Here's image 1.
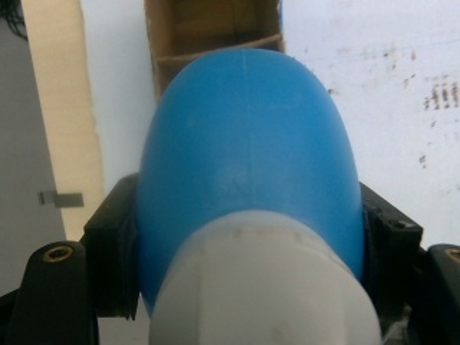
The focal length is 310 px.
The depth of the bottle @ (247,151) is 7 cm.
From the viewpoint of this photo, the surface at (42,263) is 6 cm away.
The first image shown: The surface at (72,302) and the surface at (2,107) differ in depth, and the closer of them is the surface at (72,302).
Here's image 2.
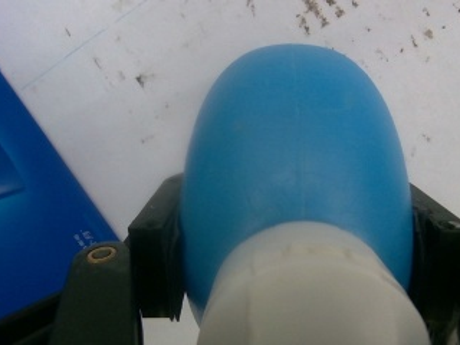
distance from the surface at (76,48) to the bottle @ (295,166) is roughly 21 cm
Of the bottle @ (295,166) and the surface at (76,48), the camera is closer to the bottle @ (295,166).
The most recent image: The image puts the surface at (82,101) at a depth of 23 cm.
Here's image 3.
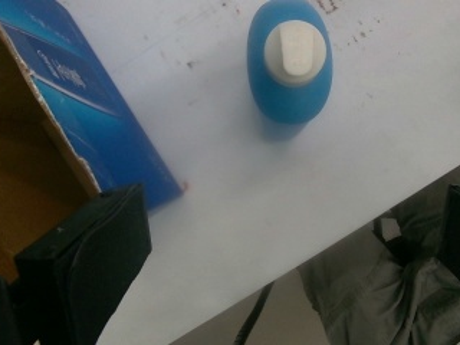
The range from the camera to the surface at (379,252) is 48 cm.
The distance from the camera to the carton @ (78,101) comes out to 24 cm.
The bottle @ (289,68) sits 15 cm from the camera.
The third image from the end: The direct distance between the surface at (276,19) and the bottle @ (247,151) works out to 20 cm.
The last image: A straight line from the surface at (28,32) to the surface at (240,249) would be 27 cm long.
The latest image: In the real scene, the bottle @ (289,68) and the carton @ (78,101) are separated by 17 cm, point to point.
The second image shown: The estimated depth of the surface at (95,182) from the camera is 24 cm.
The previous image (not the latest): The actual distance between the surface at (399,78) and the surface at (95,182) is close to 23 cm.
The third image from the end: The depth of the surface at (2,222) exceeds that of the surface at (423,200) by 71 cm.
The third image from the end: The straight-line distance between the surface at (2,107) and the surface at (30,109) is 11 cm.
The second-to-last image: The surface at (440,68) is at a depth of 20 cm.
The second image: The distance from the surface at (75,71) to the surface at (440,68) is 25 cm.
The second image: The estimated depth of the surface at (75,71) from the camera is 23 cm.
